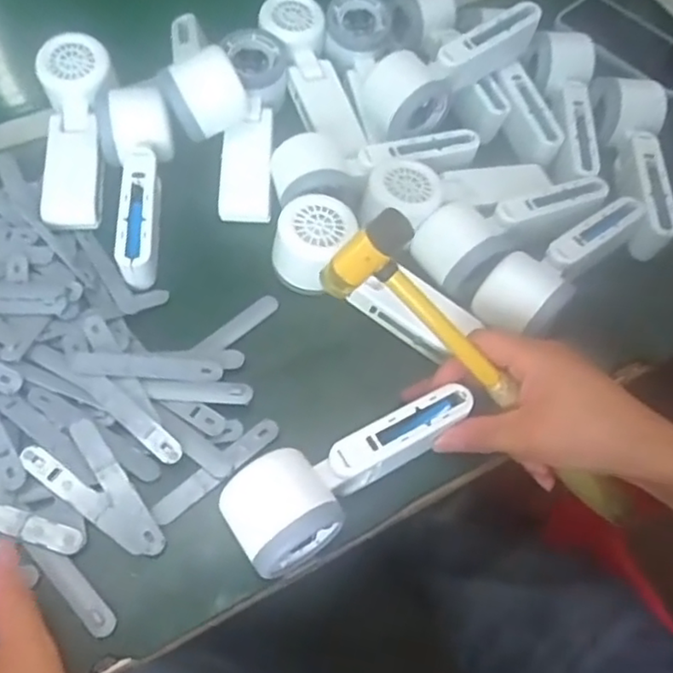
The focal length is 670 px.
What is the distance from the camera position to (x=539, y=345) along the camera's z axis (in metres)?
0.413

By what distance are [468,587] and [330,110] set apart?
0.441 metres

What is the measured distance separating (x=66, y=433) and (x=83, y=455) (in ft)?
0.058

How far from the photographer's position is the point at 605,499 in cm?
43.5

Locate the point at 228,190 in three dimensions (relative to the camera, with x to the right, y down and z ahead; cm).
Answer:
(-8.3, -11.2, 51.2)

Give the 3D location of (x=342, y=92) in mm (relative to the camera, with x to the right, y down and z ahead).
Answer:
(5, -205, 562)

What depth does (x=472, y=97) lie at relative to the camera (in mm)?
567

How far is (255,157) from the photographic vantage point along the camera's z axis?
0.530m

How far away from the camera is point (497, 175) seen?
0.528 m

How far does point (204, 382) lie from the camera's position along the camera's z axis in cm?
44.1

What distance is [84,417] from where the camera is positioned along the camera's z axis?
1.375ft

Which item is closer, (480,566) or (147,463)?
(147,463)

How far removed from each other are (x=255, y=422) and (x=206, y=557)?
0.091 metres

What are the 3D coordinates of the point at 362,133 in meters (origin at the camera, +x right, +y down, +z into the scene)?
(0.021, -0.164, 0.539)

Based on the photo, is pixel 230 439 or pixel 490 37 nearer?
pixel 230 439

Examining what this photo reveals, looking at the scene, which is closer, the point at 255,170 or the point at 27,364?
the point at 27,364

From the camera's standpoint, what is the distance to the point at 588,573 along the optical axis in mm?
615

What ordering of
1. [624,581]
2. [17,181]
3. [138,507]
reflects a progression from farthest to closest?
[624,581]
[17,181]
[138,507]

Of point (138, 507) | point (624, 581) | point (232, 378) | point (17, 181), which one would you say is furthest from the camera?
point (624, 581)

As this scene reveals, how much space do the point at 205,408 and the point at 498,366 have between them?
7.44 inches

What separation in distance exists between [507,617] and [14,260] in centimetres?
48.7

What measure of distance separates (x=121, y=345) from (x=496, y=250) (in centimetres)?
26.7

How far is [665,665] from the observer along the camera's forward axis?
0.532 metres
